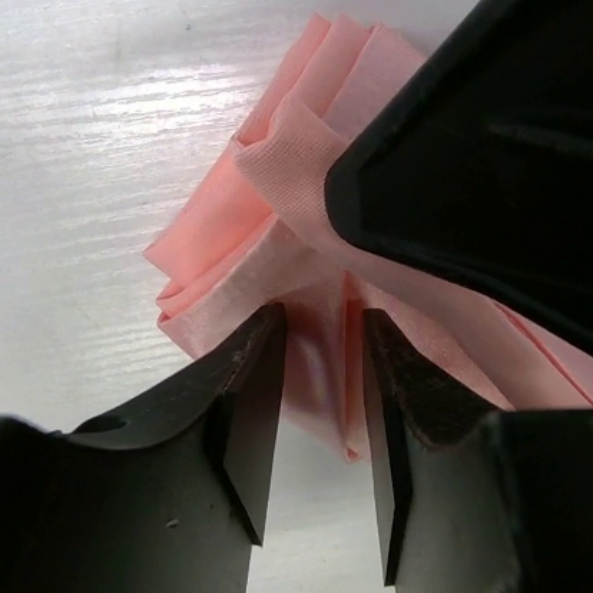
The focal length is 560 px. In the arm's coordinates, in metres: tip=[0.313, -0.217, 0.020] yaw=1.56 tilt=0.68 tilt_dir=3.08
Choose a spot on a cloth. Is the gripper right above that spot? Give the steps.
Cloth: at (251, 241)
Where the gripper would land: (321, 318)
Offset right in the image ~ -0.016 m
Offset up in the image ~ 0.022 m
Image right, in the arm's axes = (cos(yaw), sin(yaw)) = (cos(1.56), sin(1.56)) = (0.011, 1.000)
Image up, in the arm's axes = (-sin(yaw), cos(yaw)) = (-1.000, 0.011)
Move = offset right * image right + offset up * image up = -0.016 * (0.011, 1.000) + 0.022 * (-1.000, 0.011) = (-0.022, -0.016) m
Target = tip + move = (0.313, -0.217) + (-0.022, -0.016) = (0.291, -0.233) m
Length of the move = sqrt((-0.022)**2 + (-0.016)**2) = 0.027 m
Lined up (within 0.02 m)? 0.027 >= 0.02, so no
